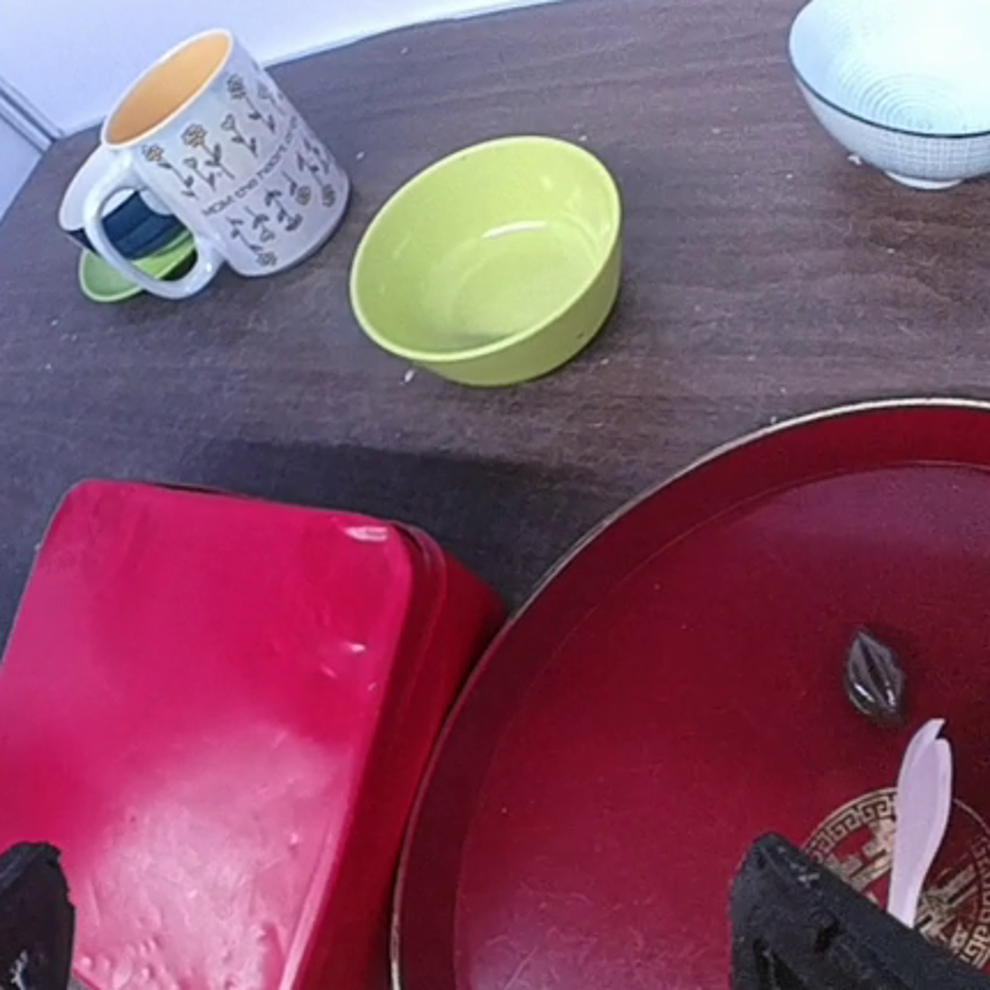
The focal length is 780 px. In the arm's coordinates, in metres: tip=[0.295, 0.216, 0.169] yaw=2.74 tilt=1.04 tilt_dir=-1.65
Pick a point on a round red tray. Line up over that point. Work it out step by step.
Round red tray: pixel (657, 719)
Where the gripper would land: (643, 885)
Error right in the image ≈ 0.010 m
Error up in the image ≈ 0.052 m
Image right, in the arm's axes = (cos(yaw), sin(yaw)) = (cos(2.74), sin(2.74)) = (-0.920, 0.391)
Image up, in the arm's axes = (-sin(yaw), cos(yaw)) = (-0.391, -0.920)
Move = error right × image right + error up × image up = 0.010 × (-0.920, 0.391) + 0.052 × (-0.391, -0.920) = (-0.030, -0.044) m
New position = tip + move = (0.295, 0.216) + (-0.030, -0.044) = (0.265, 0.172) m
Distance to move = √((-0.030)² + (-0.044)²) = 0.053 m
Lined up to begin with (within 0.02 m)? 0.053 ≥ 0.02, so no
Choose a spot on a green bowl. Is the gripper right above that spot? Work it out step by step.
Green bowl: pixel (489, 263)
Where the gripper would land: (643, 885)
Error right in the image ≈ -0.023 m
Error up in the image ≈ 0.253 m
Image right, in the arm's axes = (cos(yaw), sin(yaw)) = (cos(2.74), sin(2.74)) = (-0.920, 0.391)
Image up, in the arm's axes = (-sin(yaw), cos(yaw)) = (-0.391, -0.920)
Move = error right × image right + error up × image up = -0.023 × (-0.920, 0.391) + 0.253 × (-0.391, -0.920) = (-0.078, -0.242) m
New position = tip + move = (0.295, 0.216) + (-0.078, -0.242) = (0.217, -0.026) m
Distance to move = √((-0.078)² + (-0.242)²) = 0.254 m
Lined up (within 0.02 m)? 0.254 ≥ 0.02, so no
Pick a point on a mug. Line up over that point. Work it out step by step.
Mug: pixel (206, 136)
Where the gripper would land: (643, 885)
Error right in the image ≈ -0.123 m
Error up in the image ≈ 0.317 m
Image right, in the arm's axes = (cos(yaw), sin(yaw)) = (cos(2.74), sin(2.74)) = (-0.920, 0.391)
Image up, in the arm's axes = (-sin(yaw), cos(yaw)) = (-0.391, -0.920)
Move = error right × image right + error up × image up = -0.123 × (-0.920, 0.391) + 0.317 × (-0.391, -0.920) = (-0.011, -0.340) m
New position = tip + move = (0.295, 0.216) + (-0.011, -0.340) = (0.284, -0.124) m
Distance to move = √((-0.011)² + (-0.340)²) = 0.340 m
Lined up to begin with (within 0.02 m)? 0.340 ≥ 0.02, so no
